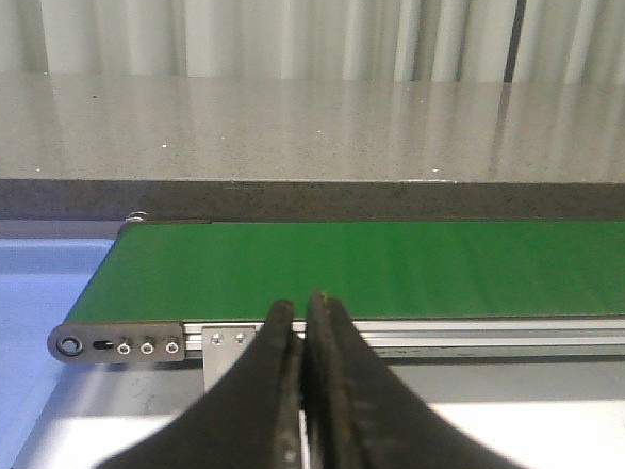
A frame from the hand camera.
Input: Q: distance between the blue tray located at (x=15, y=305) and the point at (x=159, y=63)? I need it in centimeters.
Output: About 75 cm, straight-line.
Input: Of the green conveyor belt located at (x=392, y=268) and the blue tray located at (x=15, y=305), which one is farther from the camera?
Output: That would be the blue tray.
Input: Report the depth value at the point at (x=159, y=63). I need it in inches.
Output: Around 43 in.
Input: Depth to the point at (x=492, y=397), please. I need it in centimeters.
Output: Looks like 38 cm.
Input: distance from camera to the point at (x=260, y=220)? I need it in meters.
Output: Looks like 0.52 m.
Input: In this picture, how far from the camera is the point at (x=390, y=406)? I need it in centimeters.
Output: It's about 7 cm away.
